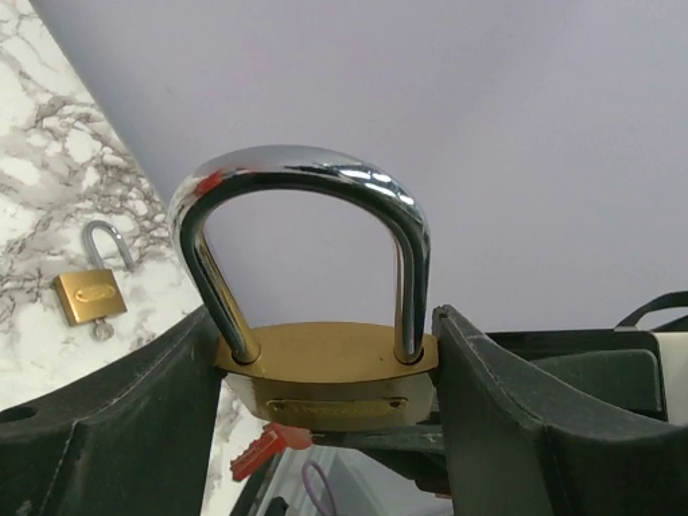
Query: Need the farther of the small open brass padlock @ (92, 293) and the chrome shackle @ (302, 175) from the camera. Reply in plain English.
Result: Looks like the small open brass padlock.
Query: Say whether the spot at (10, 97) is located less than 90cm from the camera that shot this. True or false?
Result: true
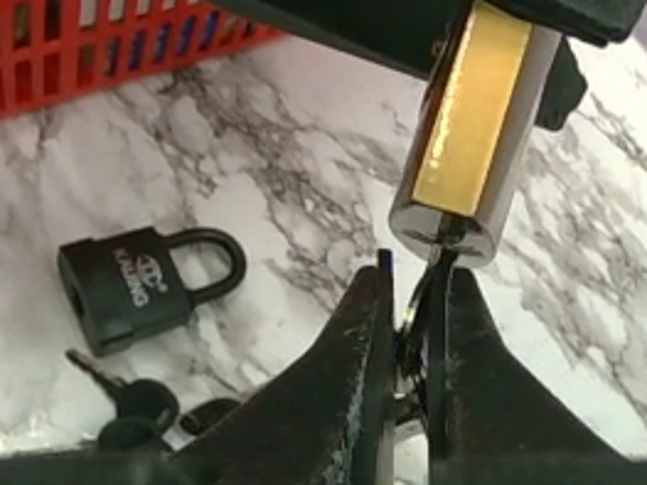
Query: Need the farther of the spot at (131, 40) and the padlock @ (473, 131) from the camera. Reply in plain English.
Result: Looks like the spot at (131, 40).
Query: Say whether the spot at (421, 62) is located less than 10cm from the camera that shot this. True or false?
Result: false
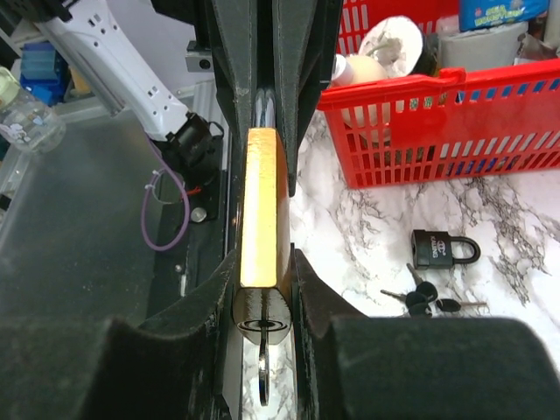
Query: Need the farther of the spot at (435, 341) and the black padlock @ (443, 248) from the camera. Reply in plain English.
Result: Looks like the black padlock @ (443, 248).
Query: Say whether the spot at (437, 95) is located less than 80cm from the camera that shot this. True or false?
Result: true
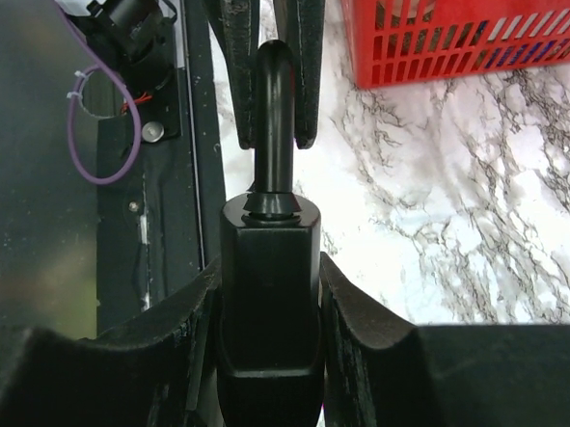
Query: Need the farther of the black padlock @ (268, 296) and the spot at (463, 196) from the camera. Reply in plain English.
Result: Looks like the spot at (463, 196).
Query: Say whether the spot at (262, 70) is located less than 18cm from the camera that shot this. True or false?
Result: true
